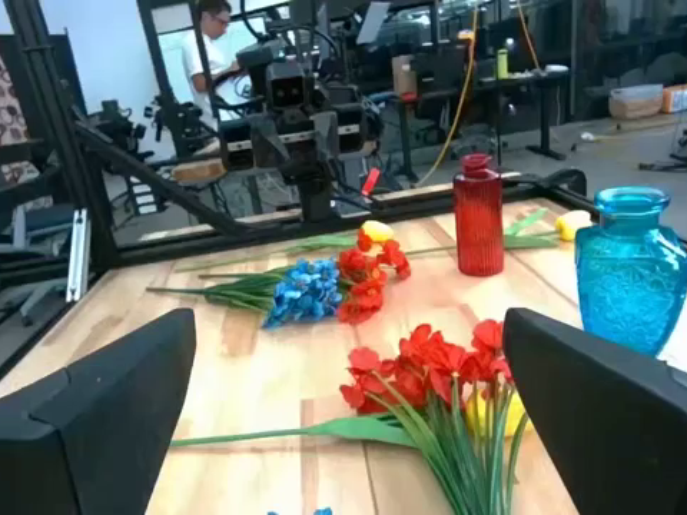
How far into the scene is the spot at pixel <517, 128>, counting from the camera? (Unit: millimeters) 5072 millimeters.
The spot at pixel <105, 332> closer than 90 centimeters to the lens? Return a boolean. True
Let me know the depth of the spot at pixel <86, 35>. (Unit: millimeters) 3419 millimeters.
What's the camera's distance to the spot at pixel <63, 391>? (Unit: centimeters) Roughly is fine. 6 centimeters.
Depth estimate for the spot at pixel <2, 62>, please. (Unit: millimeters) 3274 millimeters.
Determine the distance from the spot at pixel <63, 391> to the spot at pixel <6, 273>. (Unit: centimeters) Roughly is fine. 87 centimeters.
